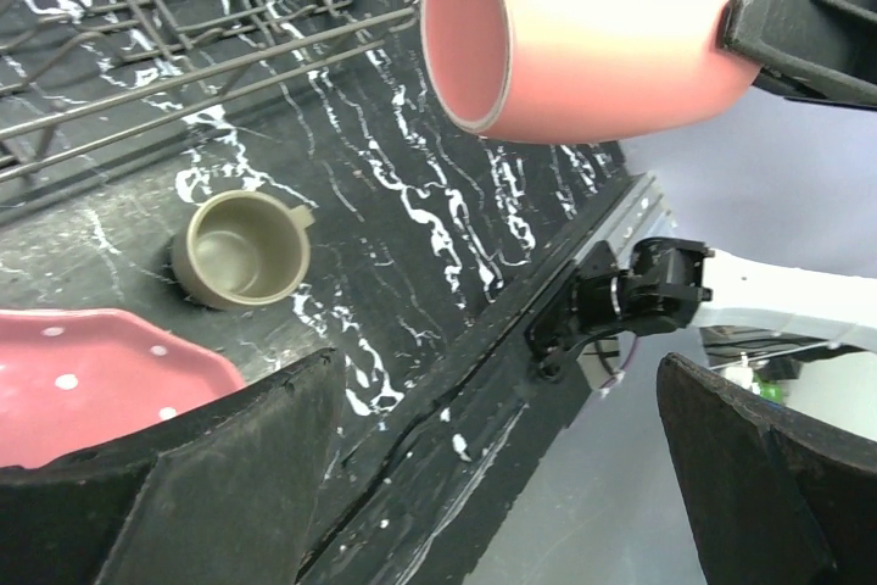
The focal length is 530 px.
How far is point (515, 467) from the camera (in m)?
0.494
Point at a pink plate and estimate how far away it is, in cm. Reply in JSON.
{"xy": [85, 379], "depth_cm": 23.9}
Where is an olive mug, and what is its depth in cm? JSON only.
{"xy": [240, 250], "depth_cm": 33.3}
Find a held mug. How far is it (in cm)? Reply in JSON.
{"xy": [586, 67], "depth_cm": 15.4}
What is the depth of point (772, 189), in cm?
70.8
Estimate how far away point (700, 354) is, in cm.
83.0
